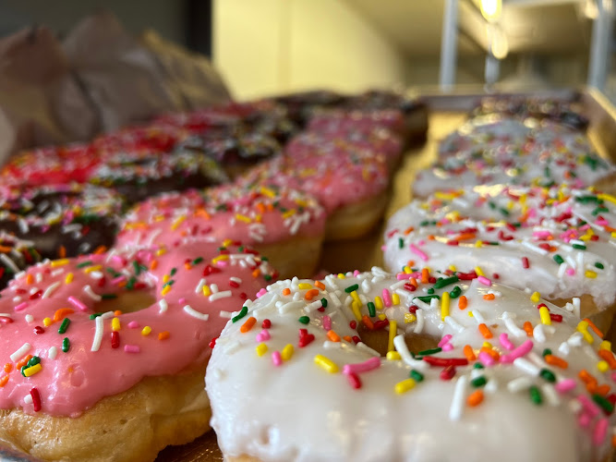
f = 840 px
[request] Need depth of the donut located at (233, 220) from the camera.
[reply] The donut located at (233, 220) appears at a camera distance of 30.7 centimeters.
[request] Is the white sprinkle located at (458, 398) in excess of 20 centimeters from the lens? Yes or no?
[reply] No.
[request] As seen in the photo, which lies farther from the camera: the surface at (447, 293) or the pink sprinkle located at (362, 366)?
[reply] Of the surface at (447, 293) and the pink sprinkle located at (362, 366), the camera is farther from the surface at (447, 293).
